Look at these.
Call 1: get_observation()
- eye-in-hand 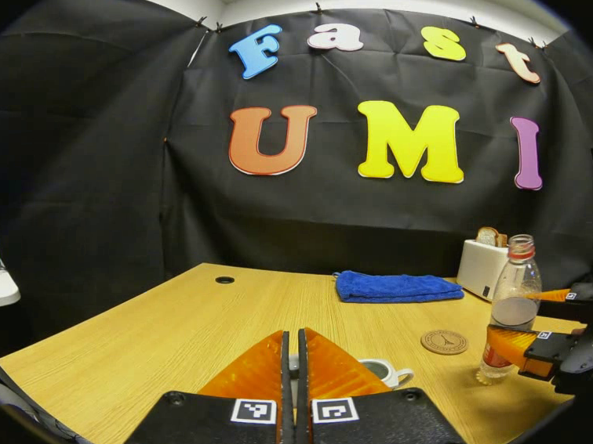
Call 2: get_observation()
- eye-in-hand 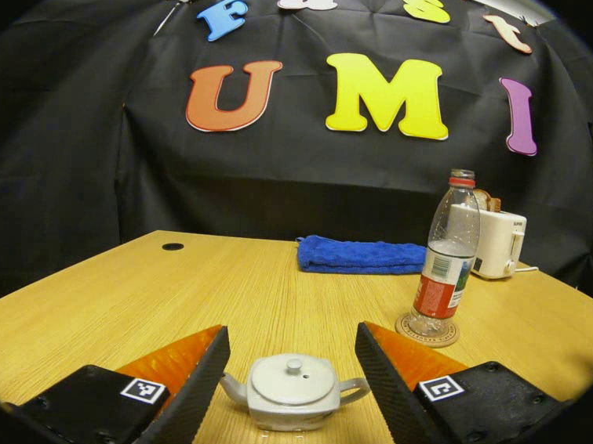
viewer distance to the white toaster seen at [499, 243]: 0.394 m
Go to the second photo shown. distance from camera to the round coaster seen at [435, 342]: 0.232 m
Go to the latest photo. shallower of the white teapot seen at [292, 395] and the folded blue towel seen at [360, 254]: The white teapot
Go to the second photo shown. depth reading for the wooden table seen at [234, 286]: 0.389 m
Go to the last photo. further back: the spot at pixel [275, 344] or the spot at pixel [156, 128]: The spot at pixel [156, 128]
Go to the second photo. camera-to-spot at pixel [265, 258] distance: 0.545 m
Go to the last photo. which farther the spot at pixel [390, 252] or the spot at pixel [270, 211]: The spot at pixel [270, 211]
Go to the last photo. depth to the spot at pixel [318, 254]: 0.504 m
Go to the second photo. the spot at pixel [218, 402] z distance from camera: 0.149 m
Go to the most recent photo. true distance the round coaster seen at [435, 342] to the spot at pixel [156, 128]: 0.952 m
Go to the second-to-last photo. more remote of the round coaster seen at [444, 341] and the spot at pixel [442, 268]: The spot at pixel [442, 268]
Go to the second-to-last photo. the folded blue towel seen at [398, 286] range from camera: 0.598 m
